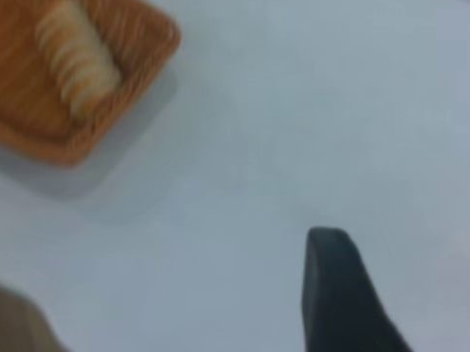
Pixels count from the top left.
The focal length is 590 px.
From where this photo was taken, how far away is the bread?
22.3 inches
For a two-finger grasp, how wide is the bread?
2.3 inches
